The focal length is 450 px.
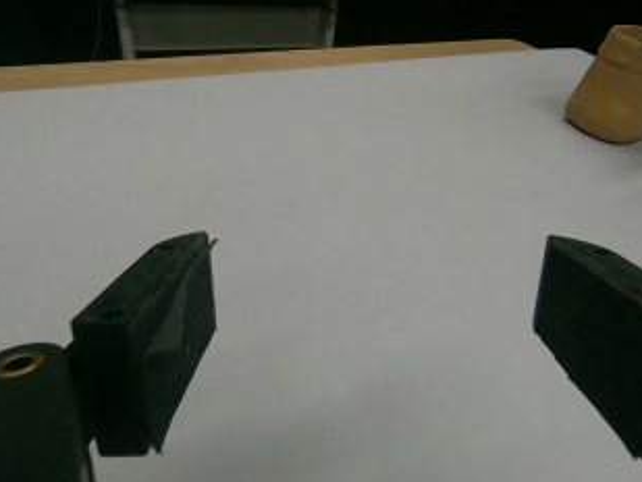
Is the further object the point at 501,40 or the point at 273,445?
the point at 501,40

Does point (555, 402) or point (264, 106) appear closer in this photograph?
point (555, 402)

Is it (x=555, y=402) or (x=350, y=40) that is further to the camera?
(x=350, y=40)

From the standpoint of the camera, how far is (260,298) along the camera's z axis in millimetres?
210

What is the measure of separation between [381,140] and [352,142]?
0.025 metres

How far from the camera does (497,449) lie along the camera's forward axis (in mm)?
168

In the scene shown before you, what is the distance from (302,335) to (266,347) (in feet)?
0.054

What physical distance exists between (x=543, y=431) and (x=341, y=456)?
0.083 meters

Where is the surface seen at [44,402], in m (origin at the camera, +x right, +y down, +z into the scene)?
(-0.033, 0.019, 0.054)

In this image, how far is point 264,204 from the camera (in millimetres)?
264

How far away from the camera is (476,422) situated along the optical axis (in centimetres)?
17.5

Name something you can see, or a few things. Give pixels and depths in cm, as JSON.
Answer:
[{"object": "tan cup", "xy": [626, 84], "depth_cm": 35.7}]

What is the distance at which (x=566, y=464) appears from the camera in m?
0.167

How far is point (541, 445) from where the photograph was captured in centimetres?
17.1

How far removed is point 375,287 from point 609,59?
30.4cm

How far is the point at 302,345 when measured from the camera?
192mm

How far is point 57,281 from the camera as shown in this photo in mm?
202

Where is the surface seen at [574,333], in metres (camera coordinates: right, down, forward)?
(0.050, 0.018, 0.087)
